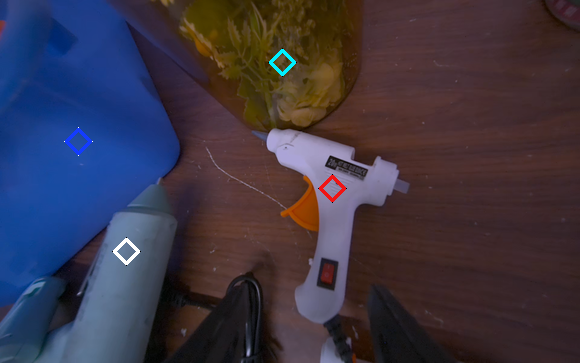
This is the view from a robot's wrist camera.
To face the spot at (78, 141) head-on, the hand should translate 157 millimeters left and 49 millimeters up.
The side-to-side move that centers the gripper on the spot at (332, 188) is 17 millimeters right.
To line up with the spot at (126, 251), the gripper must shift left.
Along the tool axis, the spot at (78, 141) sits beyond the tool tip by 73 millimeters.
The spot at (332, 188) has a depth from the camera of 139 millimeters.
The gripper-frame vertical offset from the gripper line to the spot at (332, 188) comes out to 23 millimeters up.
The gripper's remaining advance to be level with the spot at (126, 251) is 42 millimeters.
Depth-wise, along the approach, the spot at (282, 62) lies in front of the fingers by 81 millimeters.
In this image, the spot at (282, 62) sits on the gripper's left.
